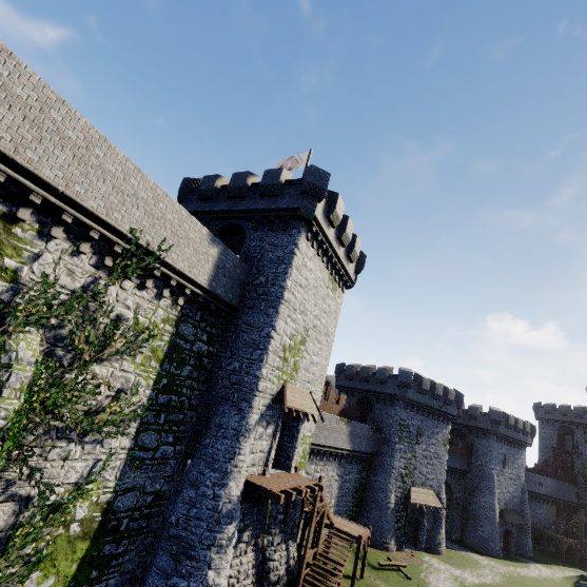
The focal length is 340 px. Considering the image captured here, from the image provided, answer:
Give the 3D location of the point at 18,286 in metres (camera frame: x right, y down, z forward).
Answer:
(-8.21, -0.22, 9.69)

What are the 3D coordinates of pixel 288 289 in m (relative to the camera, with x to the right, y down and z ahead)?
(-0.34, -0.23, 18.71)

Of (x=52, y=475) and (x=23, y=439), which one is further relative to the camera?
(x=52, y=475)

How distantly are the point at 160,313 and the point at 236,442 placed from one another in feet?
23.1

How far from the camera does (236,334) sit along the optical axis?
18332 mm

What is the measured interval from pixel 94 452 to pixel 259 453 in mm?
8039

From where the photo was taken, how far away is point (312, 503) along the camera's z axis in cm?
2246

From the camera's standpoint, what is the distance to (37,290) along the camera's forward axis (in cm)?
977

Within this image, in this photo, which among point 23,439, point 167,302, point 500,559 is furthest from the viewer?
point 500,559

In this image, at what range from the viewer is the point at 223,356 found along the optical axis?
1809 cm

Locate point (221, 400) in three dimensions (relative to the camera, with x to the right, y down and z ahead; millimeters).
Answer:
(-3696, 5489, 17097)

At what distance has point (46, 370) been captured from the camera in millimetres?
10268

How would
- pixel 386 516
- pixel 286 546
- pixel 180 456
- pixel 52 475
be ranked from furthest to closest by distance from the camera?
pixel 386 516
pixel 286 546
pixel 180 456
pixel 52 475

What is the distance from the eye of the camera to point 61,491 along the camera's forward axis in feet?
37.4

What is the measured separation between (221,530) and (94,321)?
1040 centimetres

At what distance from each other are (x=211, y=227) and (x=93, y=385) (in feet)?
43.9

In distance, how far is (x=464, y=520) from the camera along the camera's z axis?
150 ft

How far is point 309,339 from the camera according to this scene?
866 inches

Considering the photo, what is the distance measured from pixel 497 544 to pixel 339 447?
29.3 meters

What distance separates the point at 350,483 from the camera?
1309 inches

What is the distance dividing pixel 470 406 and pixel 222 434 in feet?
149

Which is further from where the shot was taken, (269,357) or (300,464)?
(300,464)

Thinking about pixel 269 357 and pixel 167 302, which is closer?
pixel 167 302
